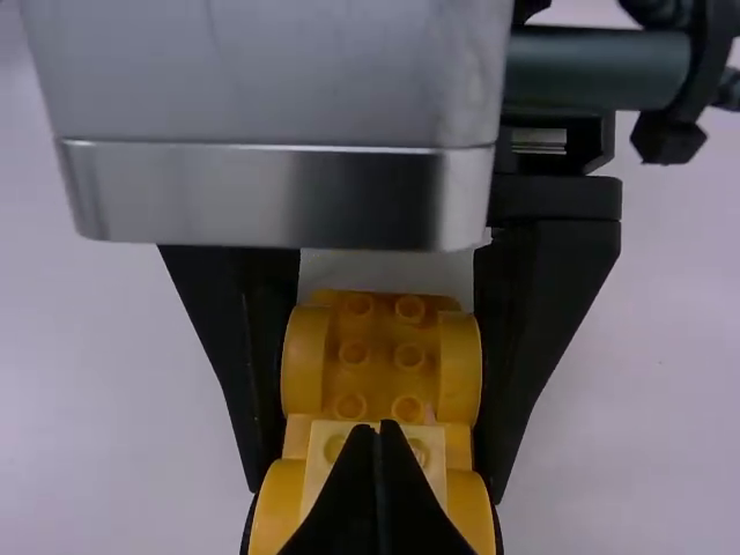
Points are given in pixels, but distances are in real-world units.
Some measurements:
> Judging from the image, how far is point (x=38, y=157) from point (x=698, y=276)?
approximately 29.0 centimeters
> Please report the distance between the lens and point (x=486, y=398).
approximately 11.8 centimeters
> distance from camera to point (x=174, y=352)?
approximately 15.7 centimeters
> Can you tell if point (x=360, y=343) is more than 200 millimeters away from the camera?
no
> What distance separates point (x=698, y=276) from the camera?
approximately 17.4 centimeters
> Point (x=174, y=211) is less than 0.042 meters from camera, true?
no
